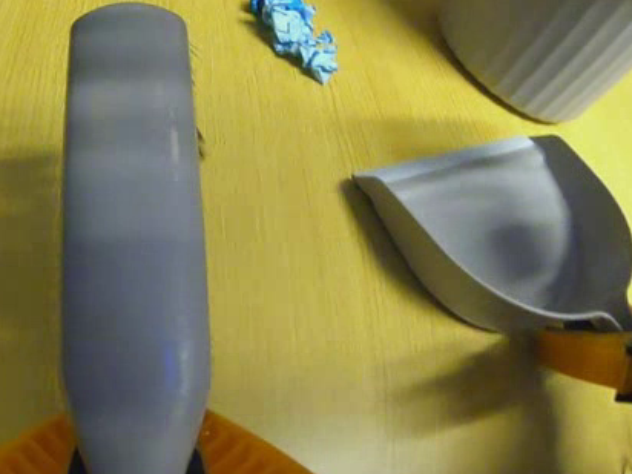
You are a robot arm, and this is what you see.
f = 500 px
Camera-to-point <109, 249> range in mm?
102
Point <198, 25> is how far from the camera in mm?
337
Which one is farther, camera-wise: point <497, 20> or point <111, 390>?
point <497, 20>
Estimate how far point <546, 264> lies from point <322, 95> in the physical scene. Use mm.
213
